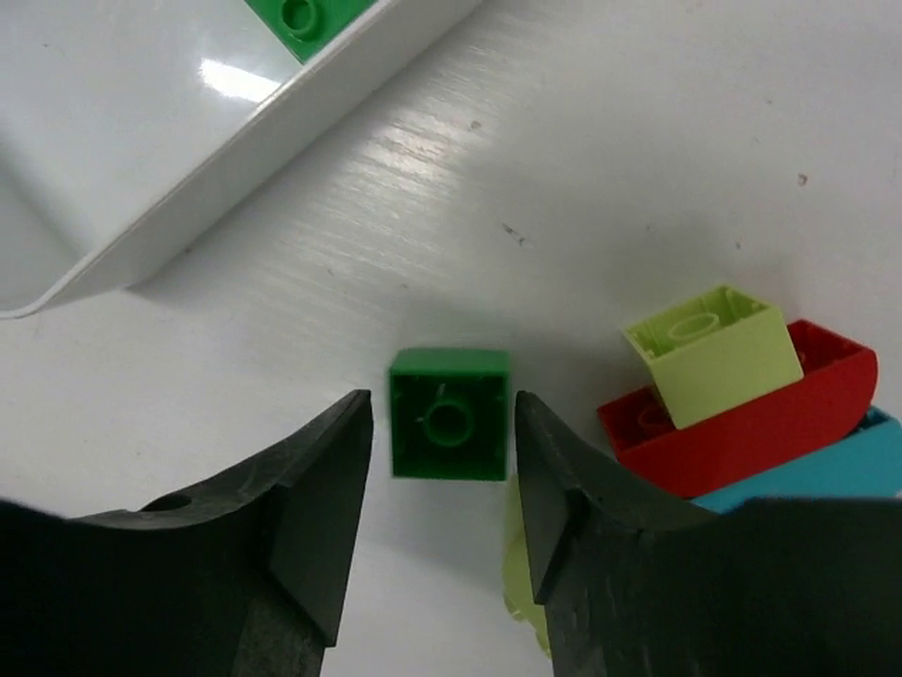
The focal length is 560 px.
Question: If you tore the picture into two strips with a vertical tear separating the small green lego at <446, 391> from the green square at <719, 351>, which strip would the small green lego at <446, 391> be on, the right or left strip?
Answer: Left

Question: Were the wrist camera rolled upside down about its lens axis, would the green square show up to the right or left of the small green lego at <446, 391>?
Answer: Left

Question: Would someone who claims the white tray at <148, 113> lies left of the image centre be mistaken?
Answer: No

